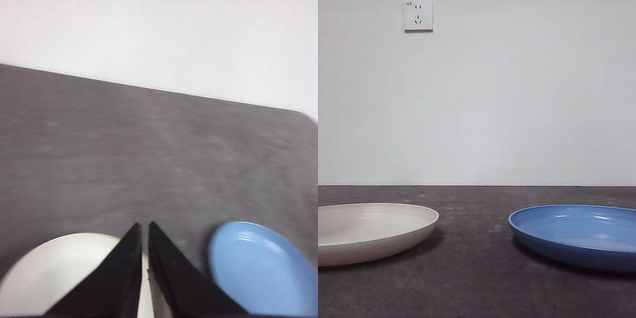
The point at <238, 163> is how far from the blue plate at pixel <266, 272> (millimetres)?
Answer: 288
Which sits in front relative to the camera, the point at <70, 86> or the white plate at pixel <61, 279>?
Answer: white plate at pixel <61, 279>
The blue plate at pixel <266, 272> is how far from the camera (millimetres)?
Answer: 502
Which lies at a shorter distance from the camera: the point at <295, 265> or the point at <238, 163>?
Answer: point at <295, 265>
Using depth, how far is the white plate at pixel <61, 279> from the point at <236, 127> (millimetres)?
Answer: 652
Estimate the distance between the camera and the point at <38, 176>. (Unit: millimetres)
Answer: 473
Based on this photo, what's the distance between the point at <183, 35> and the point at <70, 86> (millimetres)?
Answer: 310
